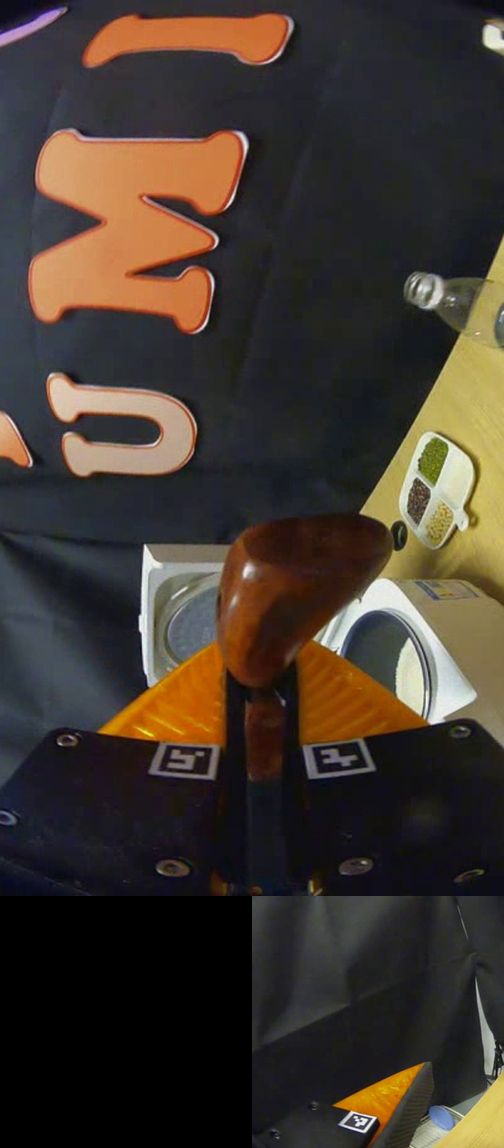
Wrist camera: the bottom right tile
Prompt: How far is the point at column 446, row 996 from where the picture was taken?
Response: approx. 88.6 cm

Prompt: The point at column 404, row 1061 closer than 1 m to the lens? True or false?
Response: true

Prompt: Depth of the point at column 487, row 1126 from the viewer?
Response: approx. 39.6 cm

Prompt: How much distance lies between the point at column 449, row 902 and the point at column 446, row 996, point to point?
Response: approx. 53.6 cm

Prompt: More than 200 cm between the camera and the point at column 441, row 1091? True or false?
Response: false

